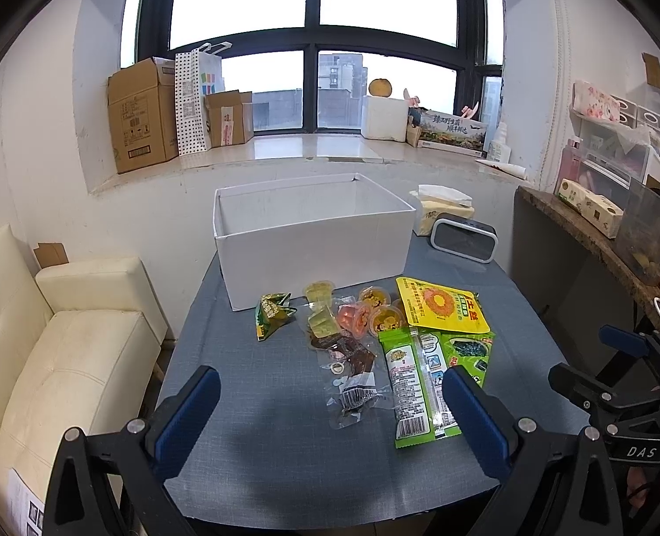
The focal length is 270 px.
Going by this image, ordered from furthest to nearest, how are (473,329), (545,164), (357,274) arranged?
(545,164) → (357,274) → (473,329)

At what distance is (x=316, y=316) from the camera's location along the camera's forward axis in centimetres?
32.4

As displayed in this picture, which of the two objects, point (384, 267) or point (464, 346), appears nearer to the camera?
point (464, 346)

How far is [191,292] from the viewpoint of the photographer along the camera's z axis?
0.836 meters

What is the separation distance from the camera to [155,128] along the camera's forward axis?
2.185 feet

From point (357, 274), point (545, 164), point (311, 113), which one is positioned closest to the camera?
point (357, 274)

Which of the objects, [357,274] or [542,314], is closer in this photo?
[357,274]

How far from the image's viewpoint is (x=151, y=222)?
2.214 ft

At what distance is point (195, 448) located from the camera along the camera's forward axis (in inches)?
7.92

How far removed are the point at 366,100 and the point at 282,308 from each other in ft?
2.957

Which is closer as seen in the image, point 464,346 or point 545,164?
point 464,346

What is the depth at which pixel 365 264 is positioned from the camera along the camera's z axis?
1.342 ft

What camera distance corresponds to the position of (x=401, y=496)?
17.2 cm

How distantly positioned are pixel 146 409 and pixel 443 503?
40.15 inches

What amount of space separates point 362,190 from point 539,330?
1.389ft

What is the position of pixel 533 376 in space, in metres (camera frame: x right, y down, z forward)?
(0.278, 0.142, 0.268)

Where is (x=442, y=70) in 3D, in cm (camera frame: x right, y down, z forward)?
(52.0, -95.0, 94.2)

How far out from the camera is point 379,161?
2.141 feet

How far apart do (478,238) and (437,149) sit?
614 millimetres

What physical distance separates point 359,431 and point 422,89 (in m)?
1.335

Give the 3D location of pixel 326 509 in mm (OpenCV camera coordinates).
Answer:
(-4, 208, 164)

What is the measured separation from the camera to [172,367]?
0.282 m

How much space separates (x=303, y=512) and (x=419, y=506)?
105 millimetres
